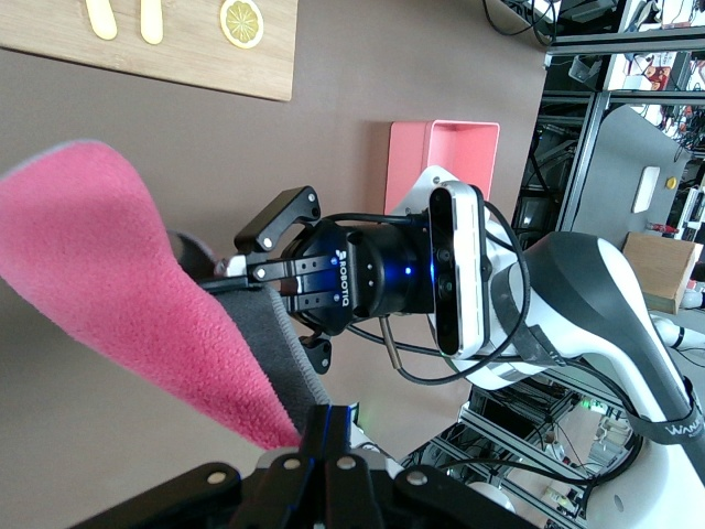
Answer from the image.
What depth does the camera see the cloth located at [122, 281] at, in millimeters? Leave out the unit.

206

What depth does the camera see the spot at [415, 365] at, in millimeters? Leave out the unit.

1156

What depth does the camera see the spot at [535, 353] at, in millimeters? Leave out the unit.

316

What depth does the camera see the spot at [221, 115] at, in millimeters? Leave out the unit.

575

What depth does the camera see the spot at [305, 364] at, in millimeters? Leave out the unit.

234

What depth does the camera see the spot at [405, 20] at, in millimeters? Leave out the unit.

769

